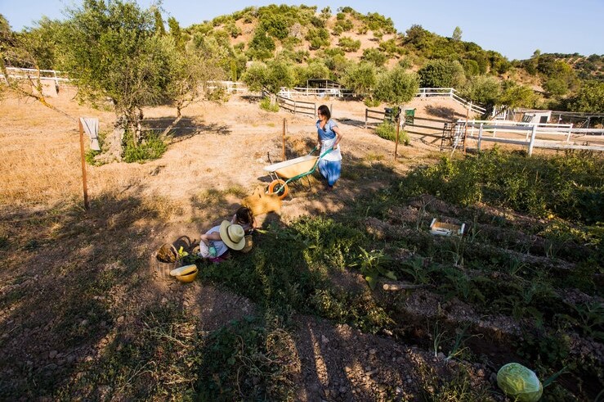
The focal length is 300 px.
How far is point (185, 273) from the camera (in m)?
3.387
